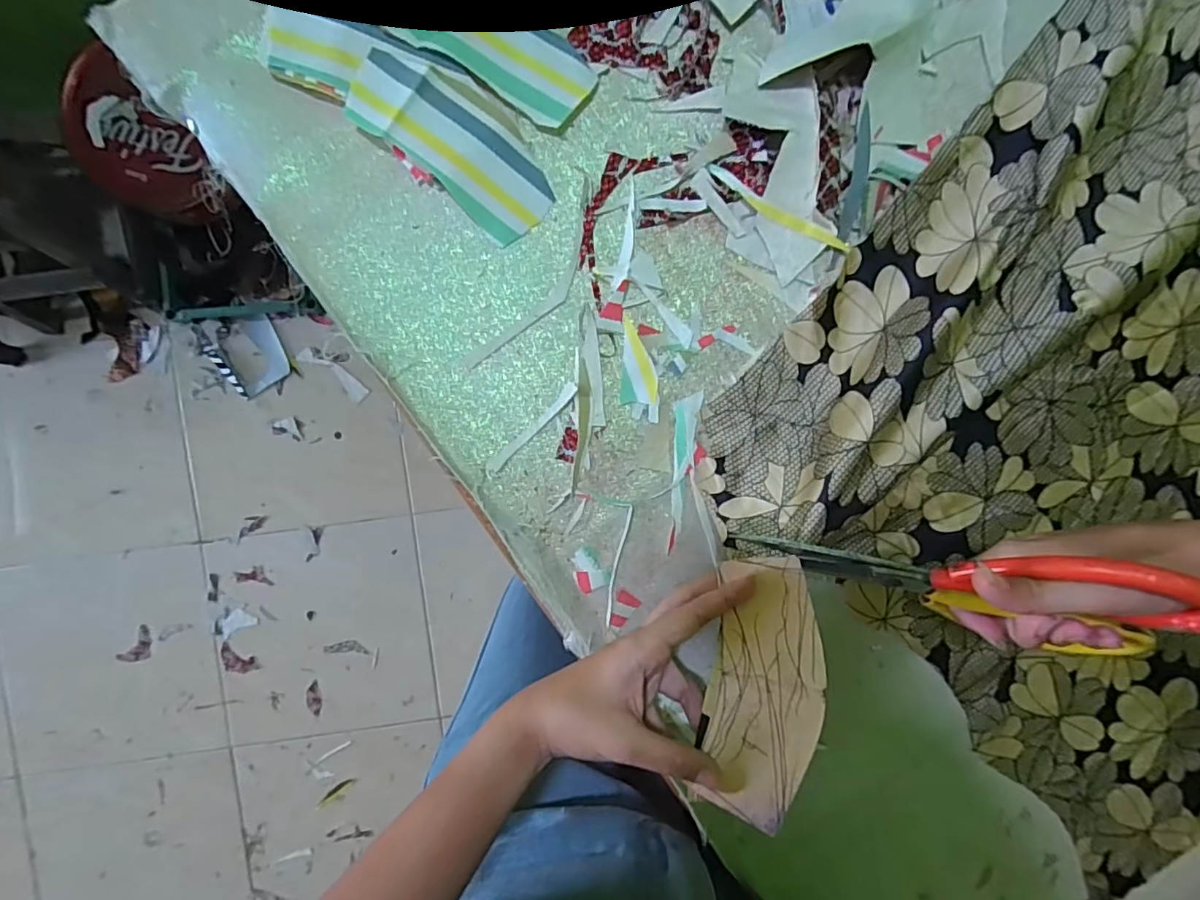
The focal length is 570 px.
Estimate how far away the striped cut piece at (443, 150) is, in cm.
35.1
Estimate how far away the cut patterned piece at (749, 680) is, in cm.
30.9
